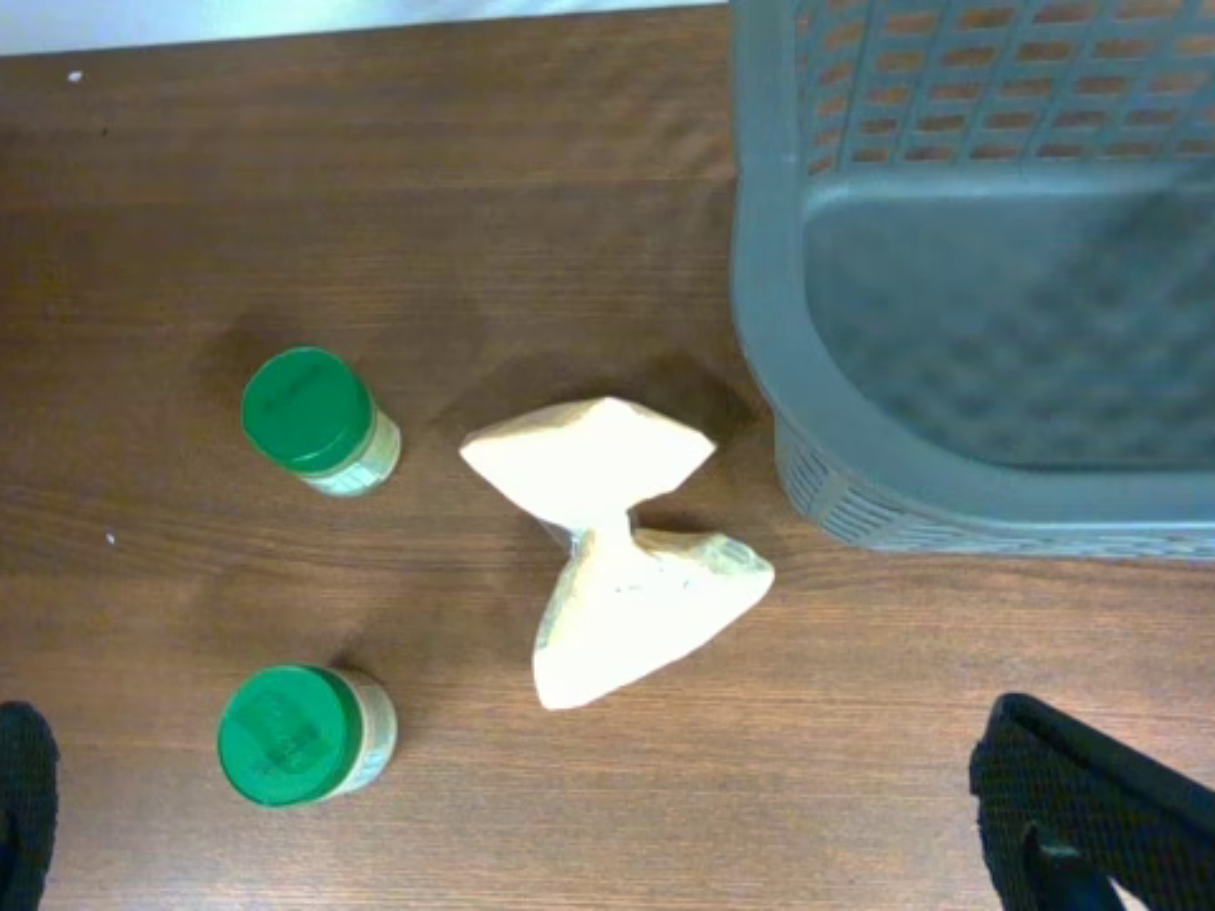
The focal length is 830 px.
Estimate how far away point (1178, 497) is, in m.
0.204
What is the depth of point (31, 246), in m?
0.605
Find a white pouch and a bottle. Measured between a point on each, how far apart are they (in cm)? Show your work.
White pouch: pixel (578, 459), depth: about 44.2 cm
Bottle: pixel (320, 428), depth: about 43.8 cm
Offset across the image: about 13.9 cm
Depth offset = 44.2 - 43.8 = 0.4 cm
Distance = sqrt(offset across the image^2 + depth offset^2) = sqrt(13.9^2 + 0.4^2) = 13.9 cm
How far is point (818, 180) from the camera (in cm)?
49.8
